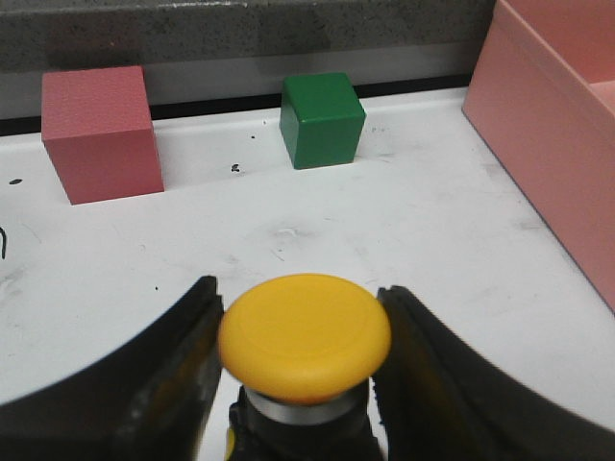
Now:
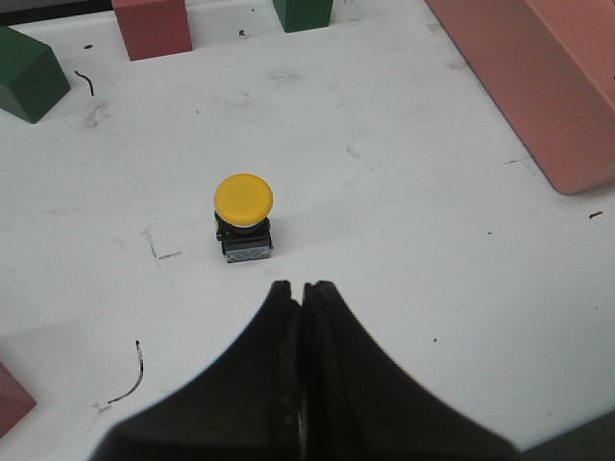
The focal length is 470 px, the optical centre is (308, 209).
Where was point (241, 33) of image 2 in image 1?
[235, 168]
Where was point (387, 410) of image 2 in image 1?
on the gripper
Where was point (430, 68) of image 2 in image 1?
[494, 227]
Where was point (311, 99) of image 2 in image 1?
[328, 270]
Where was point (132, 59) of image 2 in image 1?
[73, 202]
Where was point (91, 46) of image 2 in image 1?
[21, 181]
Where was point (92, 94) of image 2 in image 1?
[3, 256]
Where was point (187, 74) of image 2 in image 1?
[151, 226]
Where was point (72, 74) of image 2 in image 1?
out of view
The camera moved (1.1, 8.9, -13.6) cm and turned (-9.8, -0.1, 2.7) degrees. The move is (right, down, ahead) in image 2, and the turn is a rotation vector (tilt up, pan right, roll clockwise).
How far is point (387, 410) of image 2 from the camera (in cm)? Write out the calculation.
Match in image 1: it moves with the camera, so can't triangulate
Depth ≈ 6.7 cm
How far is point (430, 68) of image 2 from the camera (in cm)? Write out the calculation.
Match in image 1: (494, 227)
Lens distortion: small
Without the rotation = (494, 227) rotated by (9.8, 0.1, -2.7) degrees = (496, 137)
Disparity in y = 137 − 68 = 69 px
Pixels from centre = 137 − 209 = -72 px
Depth = (focal length × move down − pixels from centre × move ahead) / disparity = (470 × 8.9 − (-72) × (-13.6)) / 69 = (4183 − 979.2) / 69 = 3203.8 / 69 = 46.4 cm
